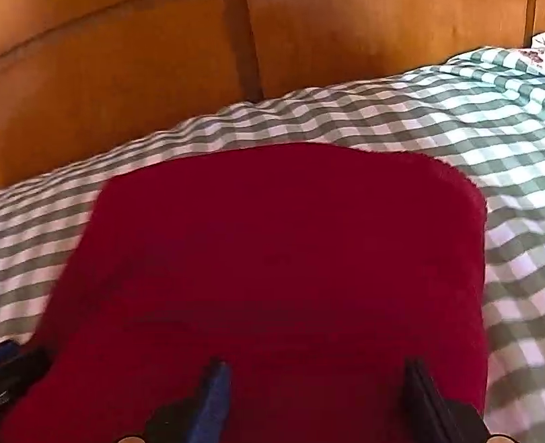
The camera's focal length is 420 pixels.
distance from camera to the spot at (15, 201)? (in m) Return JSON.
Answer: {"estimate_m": 0.348}
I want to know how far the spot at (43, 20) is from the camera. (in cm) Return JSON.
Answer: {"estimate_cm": 36.6}
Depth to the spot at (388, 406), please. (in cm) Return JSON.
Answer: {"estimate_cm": 10.4}
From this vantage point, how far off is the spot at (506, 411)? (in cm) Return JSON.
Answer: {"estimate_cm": 14.3}
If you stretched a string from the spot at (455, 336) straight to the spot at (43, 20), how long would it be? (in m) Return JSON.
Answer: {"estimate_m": 0.473}
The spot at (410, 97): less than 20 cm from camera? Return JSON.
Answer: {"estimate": false}
